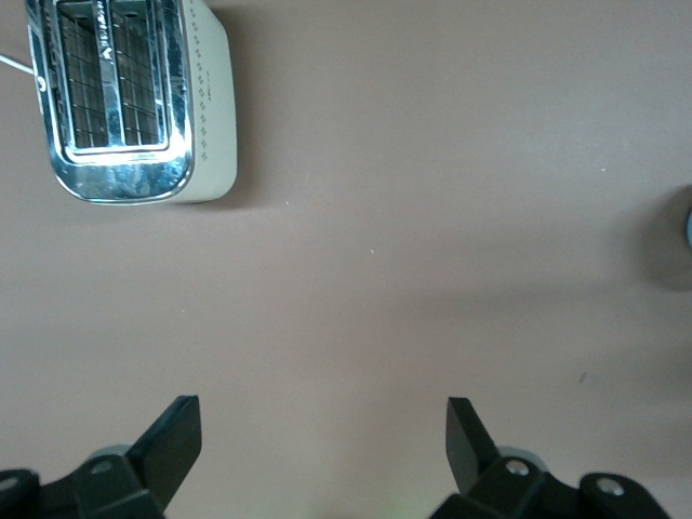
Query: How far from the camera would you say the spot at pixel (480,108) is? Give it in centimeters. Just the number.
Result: 56.6
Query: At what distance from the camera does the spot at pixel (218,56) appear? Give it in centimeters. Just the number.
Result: 49.5
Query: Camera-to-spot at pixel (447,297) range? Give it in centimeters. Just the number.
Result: 59.7
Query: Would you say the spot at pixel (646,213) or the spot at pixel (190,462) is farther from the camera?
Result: spot at pixel (646,213)
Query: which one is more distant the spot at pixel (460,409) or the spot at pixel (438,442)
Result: spot at pixel (438,442)
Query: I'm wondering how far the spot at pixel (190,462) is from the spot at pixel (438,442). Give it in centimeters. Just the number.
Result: 55.2
